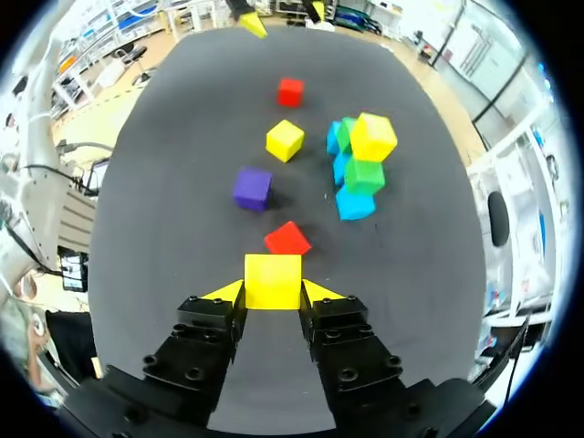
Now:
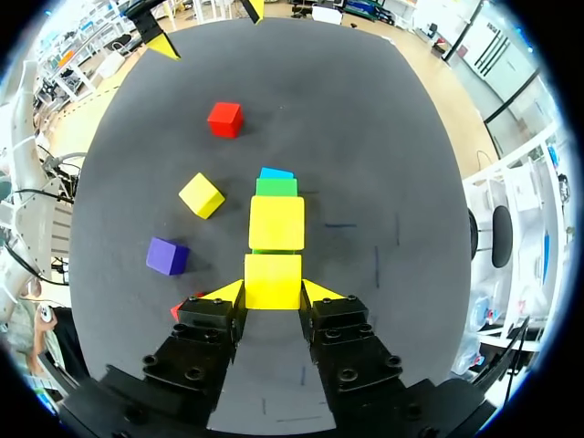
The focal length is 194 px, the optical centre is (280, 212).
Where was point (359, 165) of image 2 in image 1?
hidden
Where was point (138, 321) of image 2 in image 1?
[196, 280]
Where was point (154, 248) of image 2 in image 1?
[244, 177]
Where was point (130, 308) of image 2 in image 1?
[187, 265]
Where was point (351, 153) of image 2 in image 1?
hidden
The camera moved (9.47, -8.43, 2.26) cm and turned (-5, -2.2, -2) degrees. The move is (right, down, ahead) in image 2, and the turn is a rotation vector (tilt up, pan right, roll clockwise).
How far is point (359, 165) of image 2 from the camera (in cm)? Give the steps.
Match in image 1: hidden, so can't triangulate
Depth by eye ≈ 21.4 cm
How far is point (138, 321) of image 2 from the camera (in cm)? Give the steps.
Match in image 1: (196, 280)
Lens distortion: too large to triangulate
Depth by eye ≈ 16.1 cm
